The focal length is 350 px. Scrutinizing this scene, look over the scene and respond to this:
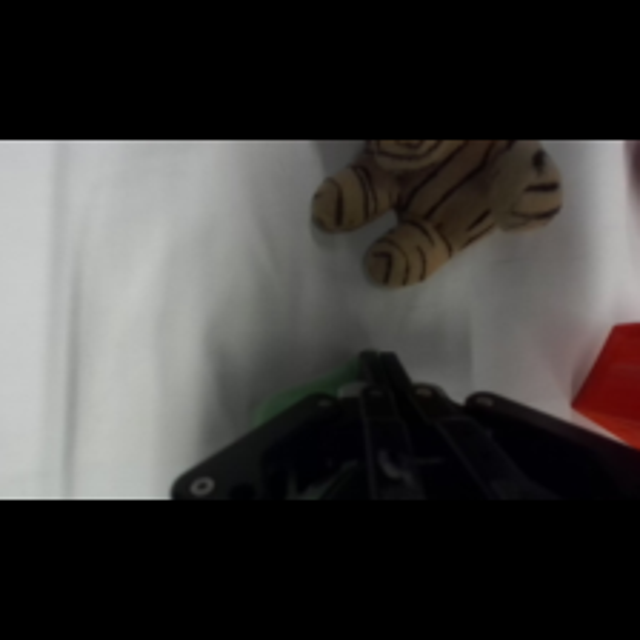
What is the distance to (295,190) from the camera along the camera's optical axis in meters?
0.184

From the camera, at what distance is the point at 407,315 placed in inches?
7.39

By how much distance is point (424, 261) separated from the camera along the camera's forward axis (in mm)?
163

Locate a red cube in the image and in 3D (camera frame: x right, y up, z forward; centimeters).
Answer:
[618,378], at (15.6, -3.1, 18.1)

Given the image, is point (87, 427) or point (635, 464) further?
point (87, 427)

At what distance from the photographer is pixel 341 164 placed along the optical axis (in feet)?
0.611

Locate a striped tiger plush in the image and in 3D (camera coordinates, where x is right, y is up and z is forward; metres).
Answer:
[435,201], at (0.053, 0.054, 0.158)

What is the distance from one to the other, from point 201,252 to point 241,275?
0.024 m

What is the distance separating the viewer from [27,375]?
0.558ft

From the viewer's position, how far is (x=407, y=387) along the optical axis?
131mm

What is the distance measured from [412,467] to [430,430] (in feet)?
0.089

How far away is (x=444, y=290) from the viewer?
190 millimetres

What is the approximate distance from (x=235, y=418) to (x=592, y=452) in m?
0.145

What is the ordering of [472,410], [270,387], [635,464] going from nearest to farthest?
[635,464] < [472,410] < [270,387]

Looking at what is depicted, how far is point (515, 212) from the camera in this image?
120mm

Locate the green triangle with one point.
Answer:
[284,404]

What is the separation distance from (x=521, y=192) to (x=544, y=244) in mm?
98

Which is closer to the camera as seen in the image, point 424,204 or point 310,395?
point 310,395

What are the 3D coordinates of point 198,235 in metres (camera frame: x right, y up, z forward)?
(-0.063, 0.044, 0.179)

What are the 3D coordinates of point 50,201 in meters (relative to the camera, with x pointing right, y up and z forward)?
(-0.135, 0.059, 0.173)
